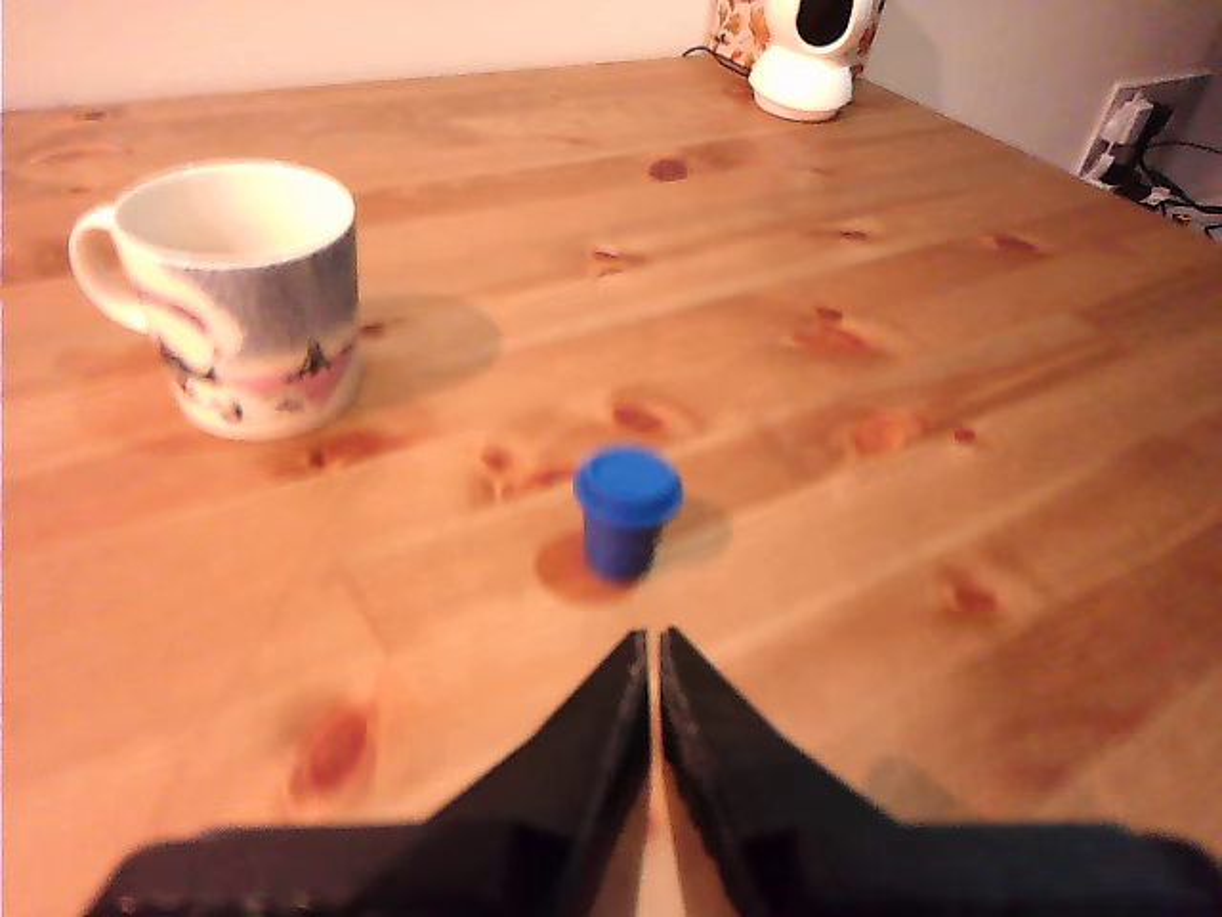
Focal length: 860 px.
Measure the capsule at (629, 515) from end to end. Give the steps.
Real span ≈ 4.9 cm
Edge pixels: (629, 447), (629, 583)
Apparent span = 583 − 447 = 136 px
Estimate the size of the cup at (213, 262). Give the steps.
Real span ≈ 10.6 cm
Edge pixels: (213, 163), (213, 434)
Apparent span = 434 − 163 = 271 px
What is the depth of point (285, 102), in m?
0.611
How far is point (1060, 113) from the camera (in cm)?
119.5
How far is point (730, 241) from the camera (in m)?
0.520
